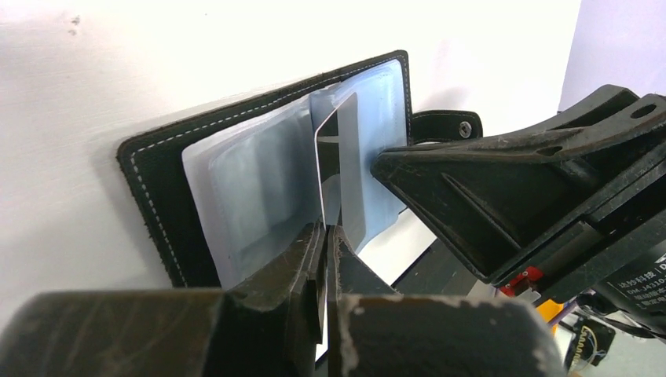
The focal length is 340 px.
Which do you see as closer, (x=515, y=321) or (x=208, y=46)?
(x=515, y=321)

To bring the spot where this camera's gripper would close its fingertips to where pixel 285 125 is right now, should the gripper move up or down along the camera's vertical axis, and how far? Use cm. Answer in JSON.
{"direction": "up", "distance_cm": 4.3}

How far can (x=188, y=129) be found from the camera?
0.362ft

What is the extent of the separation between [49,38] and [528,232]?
0.182m

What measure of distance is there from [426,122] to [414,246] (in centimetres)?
10.9

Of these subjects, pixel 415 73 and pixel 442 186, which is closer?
pixel 442 186

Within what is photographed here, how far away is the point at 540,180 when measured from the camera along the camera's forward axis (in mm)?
147

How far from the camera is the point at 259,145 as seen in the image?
128mm

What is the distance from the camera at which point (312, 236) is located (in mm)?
121

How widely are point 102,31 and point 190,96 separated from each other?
0.028 meters

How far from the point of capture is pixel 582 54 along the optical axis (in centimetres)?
54.8

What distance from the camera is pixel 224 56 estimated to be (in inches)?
4.57

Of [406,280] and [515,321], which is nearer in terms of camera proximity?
[515,321]

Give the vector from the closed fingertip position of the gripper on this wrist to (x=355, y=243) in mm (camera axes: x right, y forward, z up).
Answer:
(15, 43, -12)

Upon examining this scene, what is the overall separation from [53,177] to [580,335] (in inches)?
123.51

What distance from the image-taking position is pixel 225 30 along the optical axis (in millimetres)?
114

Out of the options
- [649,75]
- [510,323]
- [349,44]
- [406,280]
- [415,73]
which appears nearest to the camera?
[510,323]

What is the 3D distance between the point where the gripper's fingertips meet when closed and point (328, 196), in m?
0.019

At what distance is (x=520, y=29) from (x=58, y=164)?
1.274ft

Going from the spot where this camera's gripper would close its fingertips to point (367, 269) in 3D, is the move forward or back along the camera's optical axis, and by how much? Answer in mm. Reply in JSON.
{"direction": "back", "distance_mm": 57}

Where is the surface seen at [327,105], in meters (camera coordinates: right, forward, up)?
(-0.004, 0.144, 0.037)

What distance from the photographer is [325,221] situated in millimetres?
162

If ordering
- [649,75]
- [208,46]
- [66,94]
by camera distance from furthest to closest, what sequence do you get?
[649,75] → [208,46] → [66,94]

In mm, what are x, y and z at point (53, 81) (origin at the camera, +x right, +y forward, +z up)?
(-71, 84, 28)

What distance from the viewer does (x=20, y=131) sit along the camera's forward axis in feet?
0.269

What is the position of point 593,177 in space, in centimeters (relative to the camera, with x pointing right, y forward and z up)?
(10.4, 13.6, 0.6)

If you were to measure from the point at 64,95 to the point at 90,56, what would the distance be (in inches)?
0.48
